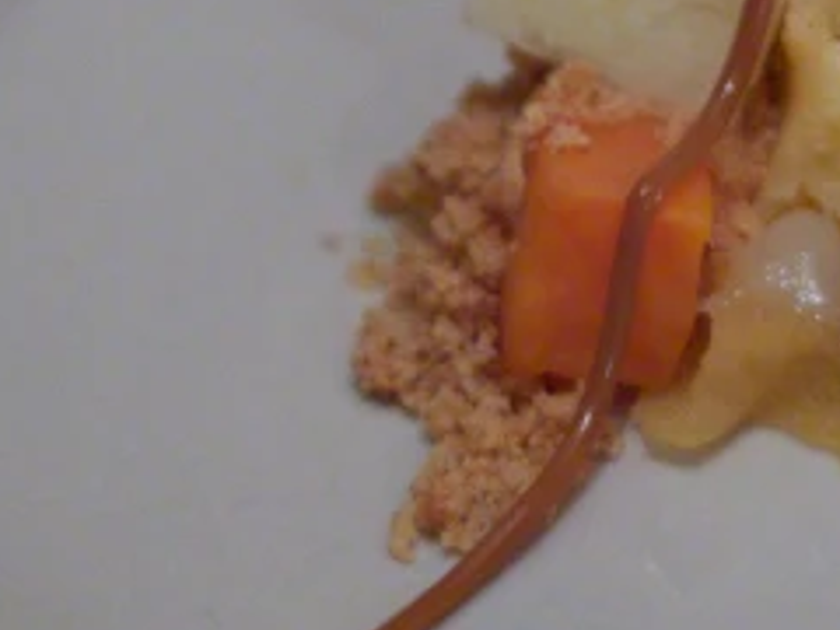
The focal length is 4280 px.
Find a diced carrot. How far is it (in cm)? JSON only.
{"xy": [586, 257], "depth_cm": 32.1}
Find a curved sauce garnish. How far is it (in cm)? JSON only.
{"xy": [628, 253], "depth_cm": 31.8}
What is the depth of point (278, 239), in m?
0.342
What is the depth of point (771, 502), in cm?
31.8
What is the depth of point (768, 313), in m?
0.323
